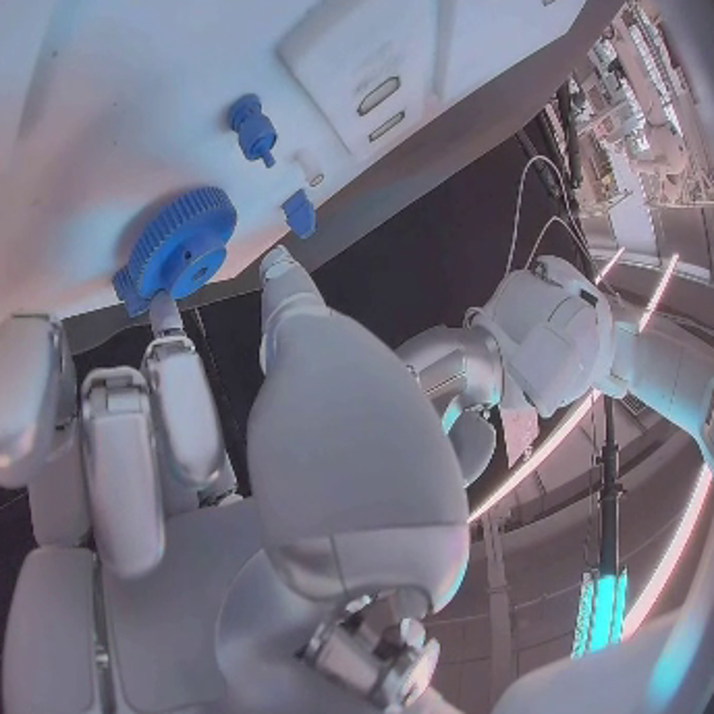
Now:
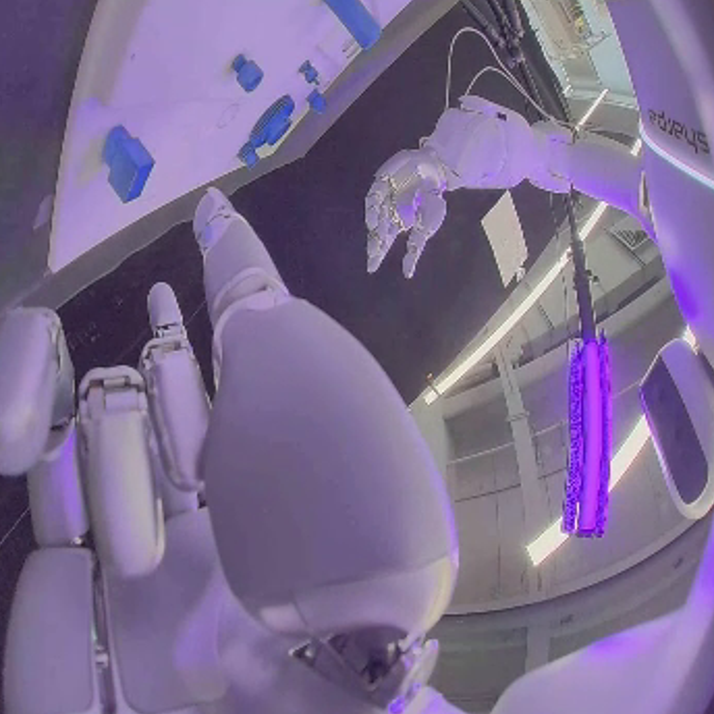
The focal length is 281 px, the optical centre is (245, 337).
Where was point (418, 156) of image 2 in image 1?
[466, 344]
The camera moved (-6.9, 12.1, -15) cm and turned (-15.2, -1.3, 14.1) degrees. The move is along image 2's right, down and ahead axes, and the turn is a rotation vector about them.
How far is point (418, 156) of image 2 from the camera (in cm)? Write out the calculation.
Same point in image 1: (466, 344)
Lens distortion: too large to triangulate
Estimated depth ≈ 32.1 cm
